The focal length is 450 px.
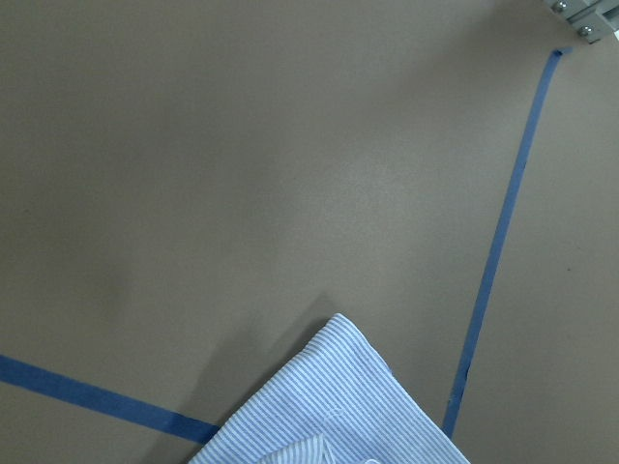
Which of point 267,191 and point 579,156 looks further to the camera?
point 579,156

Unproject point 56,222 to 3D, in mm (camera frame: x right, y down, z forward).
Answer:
(-116, -5, 206)

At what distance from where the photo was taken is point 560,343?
1.061ft

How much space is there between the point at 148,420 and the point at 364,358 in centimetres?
11.3

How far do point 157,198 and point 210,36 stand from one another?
0.310ft

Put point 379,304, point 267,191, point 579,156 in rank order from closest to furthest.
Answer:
point 267,191 < point 379,304 < point 579,156

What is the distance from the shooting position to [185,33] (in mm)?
239

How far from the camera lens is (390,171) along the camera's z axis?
0.922ft

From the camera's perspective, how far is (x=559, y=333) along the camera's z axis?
32.4 cm

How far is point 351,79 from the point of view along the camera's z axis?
0.909 feet

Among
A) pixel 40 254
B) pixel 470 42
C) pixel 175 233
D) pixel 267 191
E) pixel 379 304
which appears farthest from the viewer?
pixel 470 42

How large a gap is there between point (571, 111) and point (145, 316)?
1.135ft

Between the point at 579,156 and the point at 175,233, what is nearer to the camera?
the point at 175,233

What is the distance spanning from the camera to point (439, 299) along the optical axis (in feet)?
0.936

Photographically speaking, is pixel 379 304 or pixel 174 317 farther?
pixel 379 304

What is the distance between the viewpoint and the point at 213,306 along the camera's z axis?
23.0 cm

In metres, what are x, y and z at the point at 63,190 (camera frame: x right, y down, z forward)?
(-0.114, -0.020, 0.208)

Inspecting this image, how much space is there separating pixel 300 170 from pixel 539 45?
23.2 centimetres

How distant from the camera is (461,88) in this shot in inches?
12.28

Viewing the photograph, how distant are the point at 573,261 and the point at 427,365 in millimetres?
151

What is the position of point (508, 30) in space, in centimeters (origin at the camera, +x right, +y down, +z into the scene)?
(14.9, -15.3, 33.6)

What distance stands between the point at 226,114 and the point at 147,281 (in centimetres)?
9.7

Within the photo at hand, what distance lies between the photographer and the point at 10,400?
0.630 ft
